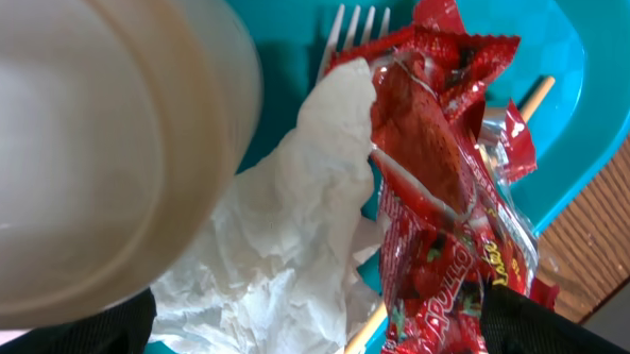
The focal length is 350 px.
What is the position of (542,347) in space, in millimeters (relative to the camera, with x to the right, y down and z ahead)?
(47, 35, 71)

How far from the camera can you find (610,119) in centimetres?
14.1

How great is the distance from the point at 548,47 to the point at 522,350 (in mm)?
120

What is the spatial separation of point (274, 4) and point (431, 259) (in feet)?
0.318

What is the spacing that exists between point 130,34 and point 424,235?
0.093 metres

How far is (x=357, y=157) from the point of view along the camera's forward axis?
101 mm

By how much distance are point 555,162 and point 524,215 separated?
2.9 cm

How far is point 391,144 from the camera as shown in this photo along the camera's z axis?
10.1cm

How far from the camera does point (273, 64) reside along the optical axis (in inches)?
4.76

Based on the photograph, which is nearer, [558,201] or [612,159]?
[558,201]

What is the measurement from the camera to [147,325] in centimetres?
9.4

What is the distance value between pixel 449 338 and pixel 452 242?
31 mm

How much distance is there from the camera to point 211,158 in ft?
0.170

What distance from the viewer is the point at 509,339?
8.2cm

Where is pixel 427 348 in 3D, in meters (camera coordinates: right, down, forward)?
(0.036, 0.054, 0.109)

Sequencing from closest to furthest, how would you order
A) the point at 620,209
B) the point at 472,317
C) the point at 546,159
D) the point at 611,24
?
the point at 472,317 → the point at 611,24 → the point at 546,159 → the point at 620,209

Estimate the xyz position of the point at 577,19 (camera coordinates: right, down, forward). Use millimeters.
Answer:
(103, -62, 133)

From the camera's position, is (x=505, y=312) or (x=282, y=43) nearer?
(x=505, y=312)

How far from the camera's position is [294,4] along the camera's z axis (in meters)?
0.116

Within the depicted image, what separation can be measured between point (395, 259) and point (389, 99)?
5.2 cm

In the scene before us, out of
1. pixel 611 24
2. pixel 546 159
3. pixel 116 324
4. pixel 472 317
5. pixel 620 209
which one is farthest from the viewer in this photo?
pixel 620 209

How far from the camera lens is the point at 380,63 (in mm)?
103
